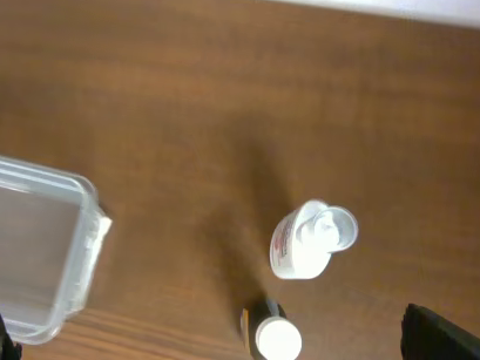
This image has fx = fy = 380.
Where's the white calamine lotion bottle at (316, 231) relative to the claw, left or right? right
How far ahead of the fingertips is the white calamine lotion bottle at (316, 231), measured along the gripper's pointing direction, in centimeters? 16.3
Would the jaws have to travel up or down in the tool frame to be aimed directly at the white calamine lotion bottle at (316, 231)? down
